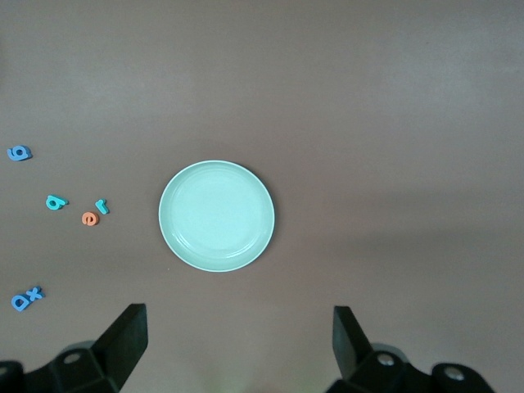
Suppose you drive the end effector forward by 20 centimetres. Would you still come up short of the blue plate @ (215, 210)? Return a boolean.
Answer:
true
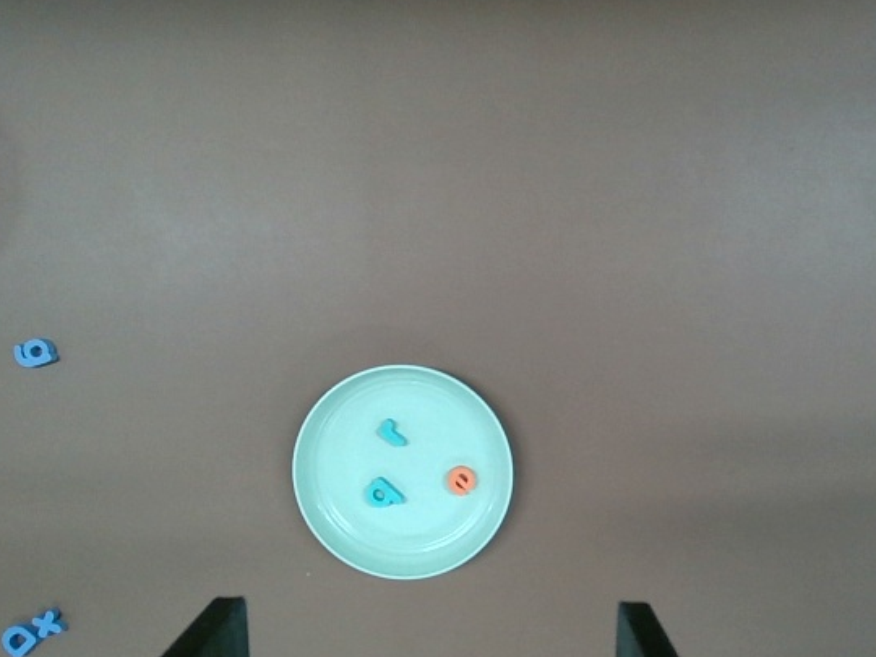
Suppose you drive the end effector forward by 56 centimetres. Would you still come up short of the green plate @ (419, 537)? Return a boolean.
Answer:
false
